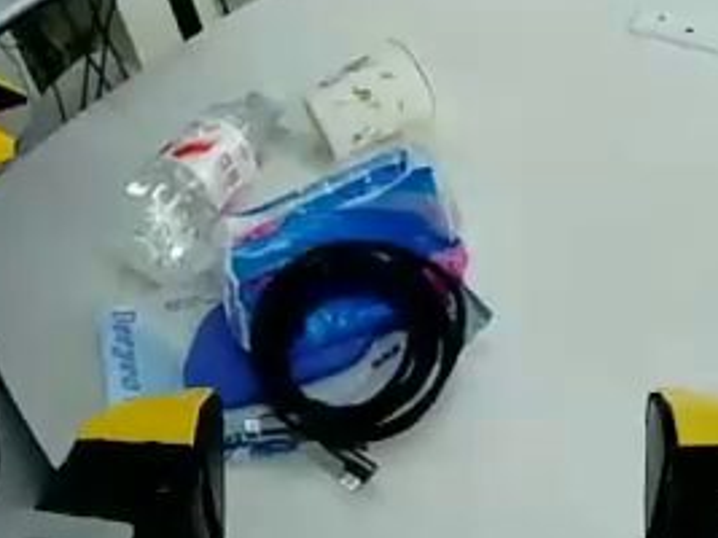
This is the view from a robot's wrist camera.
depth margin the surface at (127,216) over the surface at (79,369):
8.8cm.
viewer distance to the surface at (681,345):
26.3cm.
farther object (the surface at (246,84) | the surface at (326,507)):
The surface at (246,84).
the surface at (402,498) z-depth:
25.2cm.
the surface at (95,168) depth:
48.2cm.
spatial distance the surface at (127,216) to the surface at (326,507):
28.0cm.
